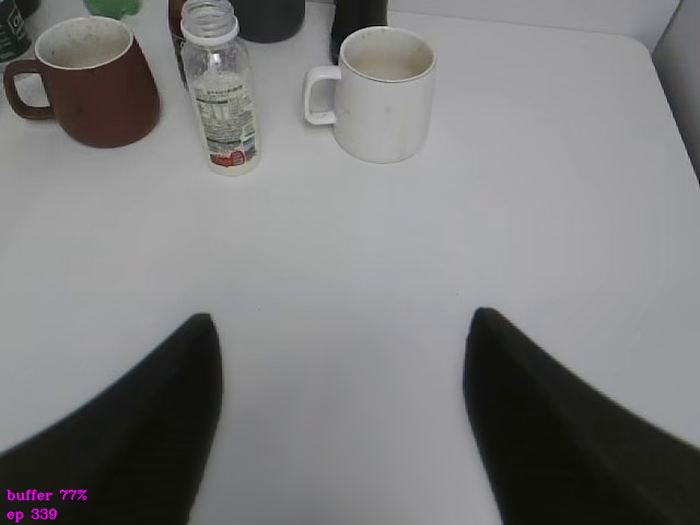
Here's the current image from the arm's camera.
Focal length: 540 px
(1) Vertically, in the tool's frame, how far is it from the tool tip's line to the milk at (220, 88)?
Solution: up 1.3 centimeters
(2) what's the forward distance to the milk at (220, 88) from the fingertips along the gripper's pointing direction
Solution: 30.8 centimeters
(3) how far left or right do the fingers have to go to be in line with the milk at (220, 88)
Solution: left 8.7 centimeters
